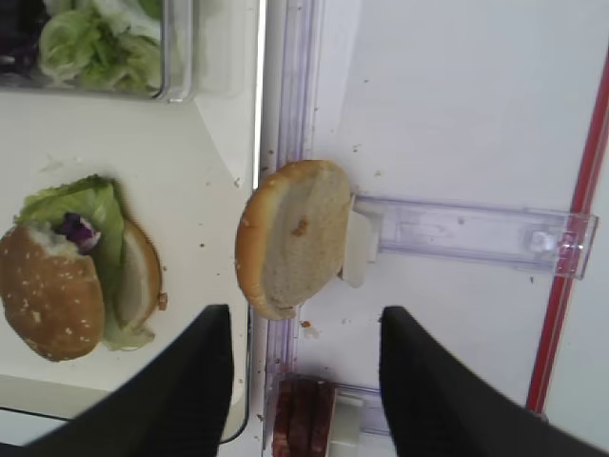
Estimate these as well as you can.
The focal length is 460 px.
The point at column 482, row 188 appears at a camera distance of 10.7 inches.
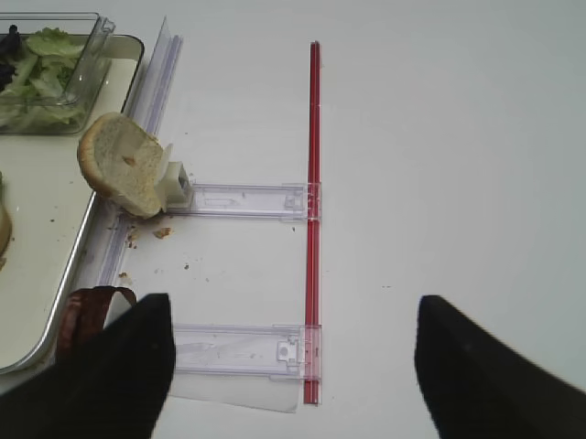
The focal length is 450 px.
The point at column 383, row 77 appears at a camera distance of 19.6 inches.
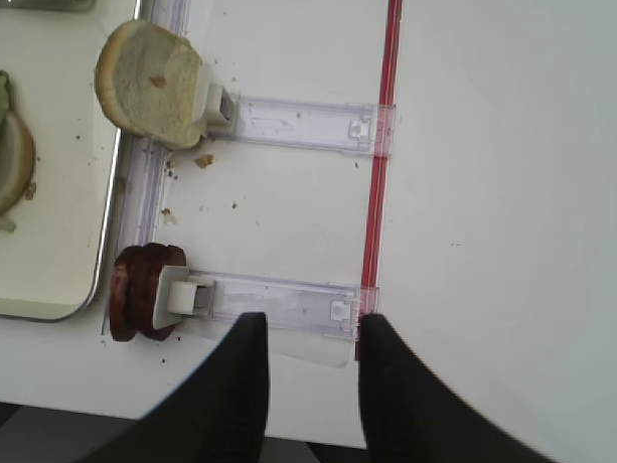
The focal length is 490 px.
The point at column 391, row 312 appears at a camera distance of 13.7 inches.
